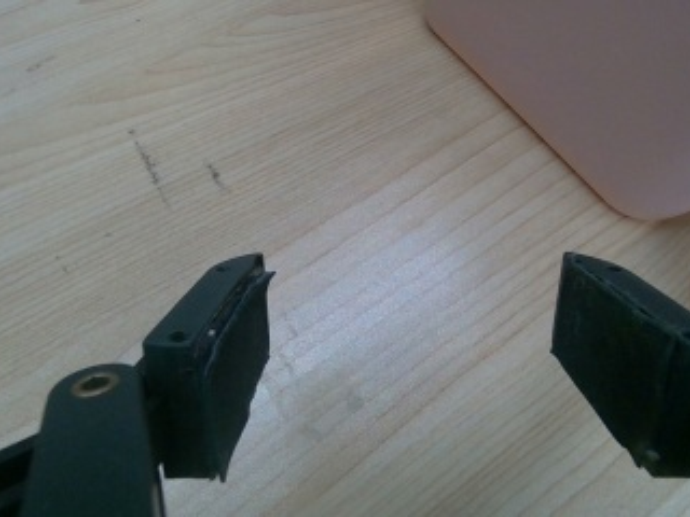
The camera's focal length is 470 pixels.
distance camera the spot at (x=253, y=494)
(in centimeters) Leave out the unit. 14.5
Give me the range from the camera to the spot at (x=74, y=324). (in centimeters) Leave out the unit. 16.5
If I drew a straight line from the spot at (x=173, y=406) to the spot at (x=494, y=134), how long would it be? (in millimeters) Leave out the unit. 167
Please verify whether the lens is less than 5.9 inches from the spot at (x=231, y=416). yes
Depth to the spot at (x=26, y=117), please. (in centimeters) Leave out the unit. 19.7
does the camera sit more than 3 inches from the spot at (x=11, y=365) yes
